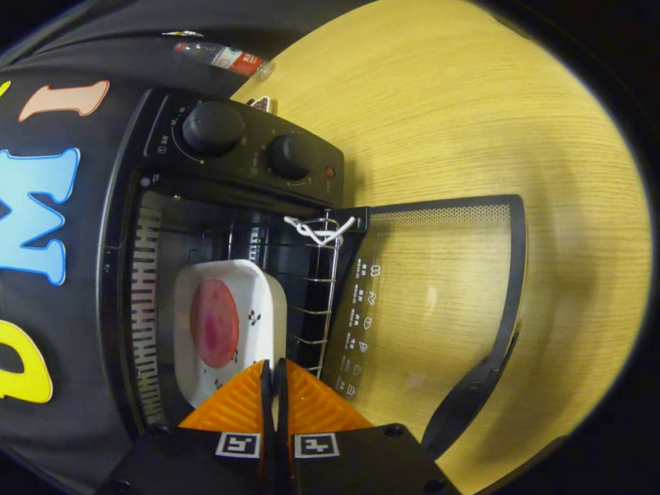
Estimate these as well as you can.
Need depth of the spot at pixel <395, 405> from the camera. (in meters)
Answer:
0.145 meters.
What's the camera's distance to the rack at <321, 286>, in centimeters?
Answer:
18.0 centimeters.
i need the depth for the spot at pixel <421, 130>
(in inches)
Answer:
7.3 inches.
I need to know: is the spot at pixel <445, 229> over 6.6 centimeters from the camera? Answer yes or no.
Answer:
Yes.
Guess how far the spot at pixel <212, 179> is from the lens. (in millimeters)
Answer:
131 millimeters.
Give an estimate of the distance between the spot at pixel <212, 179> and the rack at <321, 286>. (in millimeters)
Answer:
111 millimeters.
